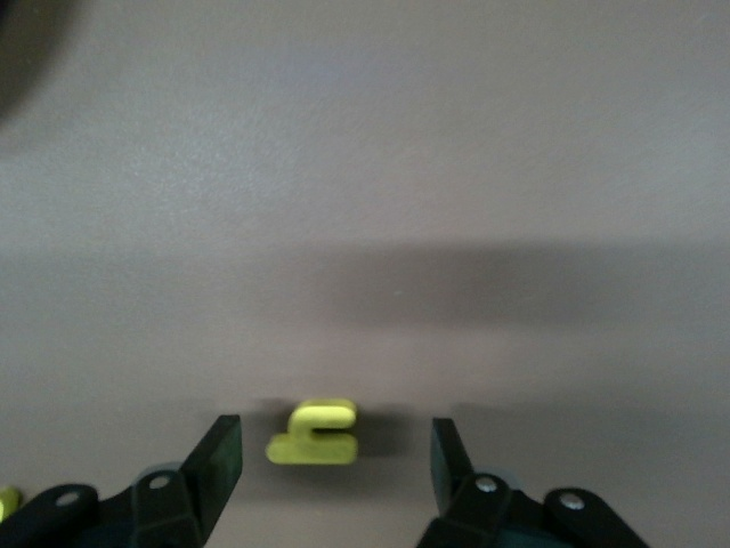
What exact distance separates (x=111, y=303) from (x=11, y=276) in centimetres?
4.2

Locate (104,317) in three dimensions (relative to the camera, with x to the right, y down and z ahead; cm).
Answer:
(-10.4, 1.7, 17.3)

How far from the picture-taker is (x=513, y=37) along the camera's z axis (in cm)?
15.3

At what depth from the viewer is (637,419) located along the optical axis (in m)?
0.17

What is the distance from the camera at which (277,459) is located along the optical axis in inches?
6.60

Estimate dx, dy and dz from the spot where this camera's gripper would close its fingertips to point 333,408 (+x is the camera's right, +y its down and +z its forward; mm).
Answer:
(-2, -10, 2)

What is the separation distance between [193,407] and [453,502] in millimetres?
115

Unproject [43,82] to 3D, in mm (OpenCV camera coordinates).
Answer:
(-121, -72, 164)

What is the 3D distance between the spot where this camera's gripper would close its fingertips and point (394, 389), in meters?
0.03

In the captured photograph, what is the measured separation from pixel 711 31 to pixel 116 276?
23.1 centimetres

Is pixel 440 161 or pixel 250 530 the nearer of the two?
pixel 440 161

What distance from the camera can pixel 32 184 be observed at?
0.17 m

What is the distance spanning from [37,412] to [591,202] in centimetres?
23.3

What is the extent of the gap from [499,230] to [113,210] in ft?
0.48

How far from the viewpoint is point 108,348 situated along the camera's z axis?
0.17 metres

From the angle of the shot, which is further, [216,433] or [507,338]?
[507,338]

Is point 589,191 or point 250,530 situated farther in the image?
point 250,530

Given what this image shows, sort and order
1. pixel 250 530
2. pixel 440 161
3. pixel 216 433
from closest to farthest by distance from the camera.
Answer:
pixel 216 433, pixel 440 161, pixel 250 530

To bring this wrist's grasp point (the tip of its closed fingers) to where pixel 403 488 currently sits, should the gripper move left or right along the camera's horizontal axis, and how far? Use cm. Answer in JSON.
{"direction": "right", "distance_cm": 2.5}

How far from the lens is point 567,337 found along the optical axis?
16.4 centimetres

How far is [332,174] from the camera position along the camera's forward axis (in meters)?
0.16

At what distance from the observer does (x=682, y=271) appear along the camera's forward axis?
159 mm

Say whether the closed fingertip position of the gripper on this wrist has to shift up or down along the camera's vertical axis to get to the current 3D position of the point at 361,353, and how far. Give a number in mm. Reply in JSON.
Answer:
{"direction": "up", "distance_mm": 30}

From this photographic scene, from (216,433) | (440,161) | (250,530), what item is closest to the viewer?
(216,433)

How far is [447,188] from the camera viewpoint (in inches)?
6.31

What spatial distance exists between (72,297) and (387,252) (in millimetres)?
126

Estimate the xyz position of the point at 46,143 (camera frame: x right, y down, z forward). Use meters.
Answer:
(-0.123, -0.050, 0.167)
